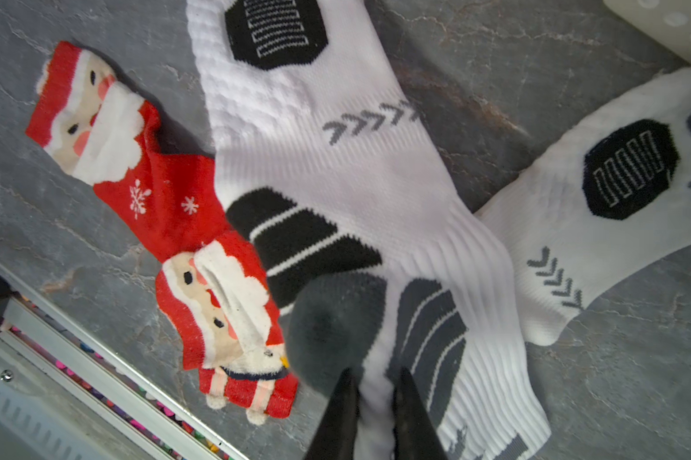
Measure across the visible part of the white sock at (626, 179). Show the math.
True size ~ 8.5 cm
Edge pixels: (588, 116), (671, 252)
Size in the image = sqrt((671 - 588)**2 + (252 - 116)**2) = 159 px
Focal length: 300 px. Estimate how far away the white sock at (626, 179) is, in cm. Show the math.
Depth = focal length * true size / size in the image = 300 * 8.5 / 159 = 16.0 cm
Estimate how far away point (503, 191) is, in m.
0.17
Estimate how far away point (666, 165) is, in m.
0.16
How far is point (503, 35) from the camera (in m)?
0.17
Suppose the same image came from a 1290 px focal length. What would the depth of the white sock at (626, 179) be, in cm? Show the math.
Depth = focal length * true size / size in the image = 1290 * 8.5 / 159 = 69.0 cm
